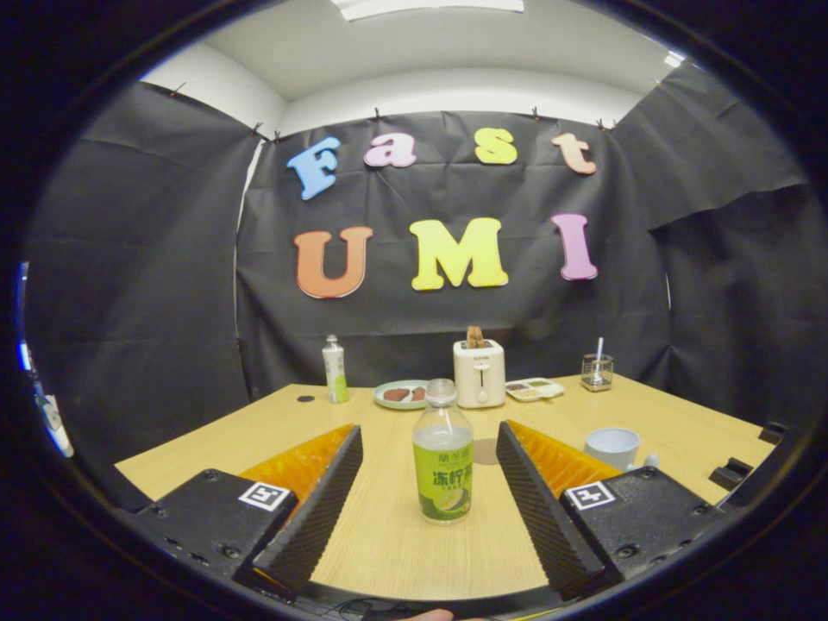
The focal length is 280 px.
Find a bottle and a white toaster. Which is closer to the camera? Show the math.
Bottle: pixel (442, 429), depth ≈ 22.9 cm
White toaster: pixel (480, 363), depth ≈ 62.6 cm
Compare the depths: 22.9 < 62.6
Answer: bottle
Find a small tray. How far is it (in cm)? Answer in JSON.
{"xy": [530, 389], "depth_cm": 70.4}
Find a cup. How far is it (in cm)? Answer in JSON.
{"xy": [611, 442], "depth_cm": 26.4}
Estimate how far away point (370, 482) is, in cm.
31.9
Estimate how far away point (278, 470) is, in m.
0.08
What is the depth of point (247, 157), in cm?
80.7
